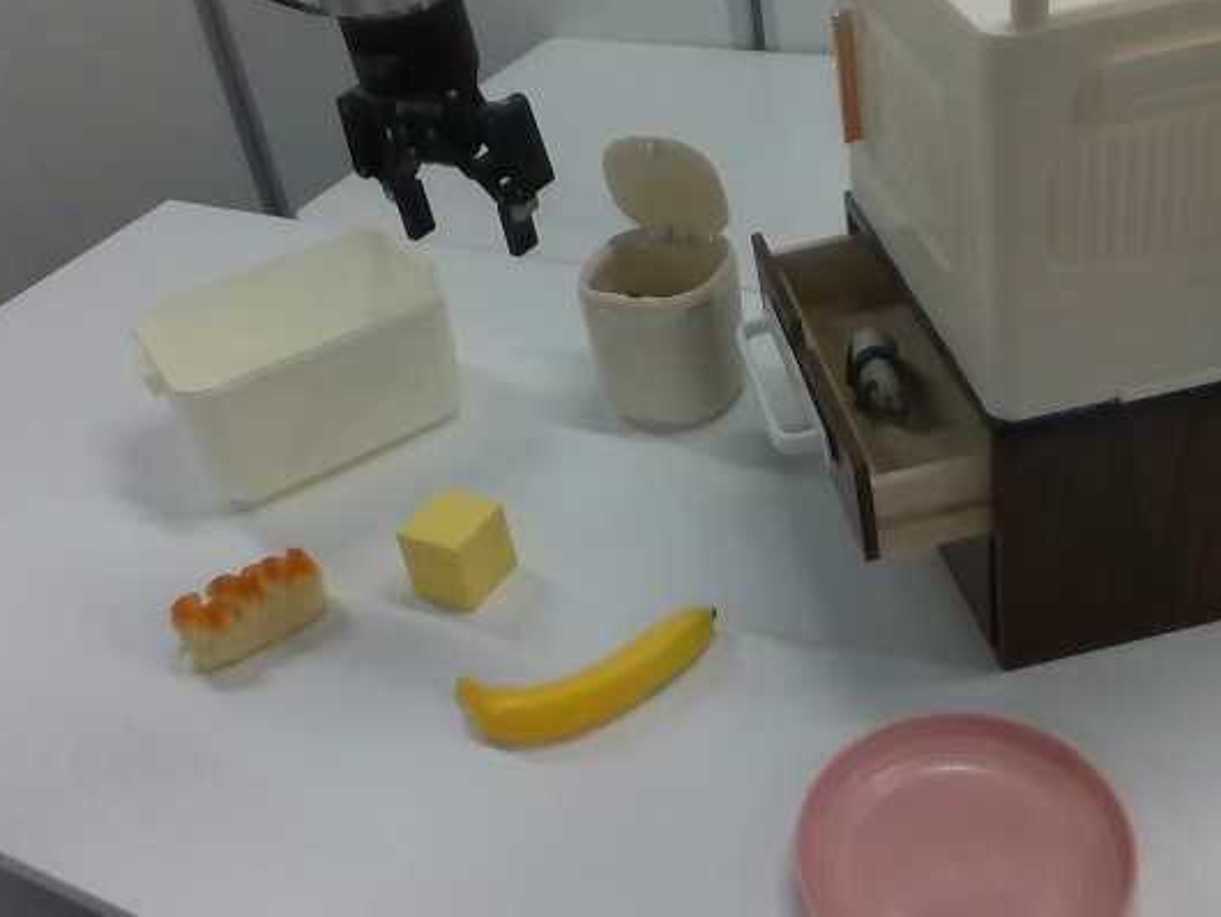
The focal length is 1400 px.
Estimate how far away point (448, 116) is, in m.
0.85
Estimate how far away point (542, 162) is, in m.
0.86
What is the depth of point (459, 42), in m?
0.83
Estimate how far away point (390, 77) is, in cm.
82.5
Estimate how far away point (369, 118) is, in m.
0.90
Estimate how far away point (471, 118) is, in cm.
84.6
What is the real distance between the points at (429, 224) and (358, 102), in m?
0.10
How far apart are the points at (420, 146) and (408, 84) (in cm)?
6.2
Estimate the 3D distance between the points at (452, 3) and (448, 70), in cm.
4.0
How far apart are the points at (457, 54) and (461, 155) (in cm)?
6.1
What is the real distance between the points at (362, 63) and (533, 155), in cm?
11.3
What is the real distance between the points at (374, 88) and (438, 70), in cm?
4.1
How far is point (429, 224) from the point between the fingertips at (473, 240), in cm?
4.5
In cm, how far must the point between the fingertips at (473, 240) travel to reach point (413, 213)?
4.8
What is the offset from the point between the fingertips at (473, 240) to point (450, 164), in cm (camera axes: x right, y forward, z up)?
-0.7, -4.3, 4.4
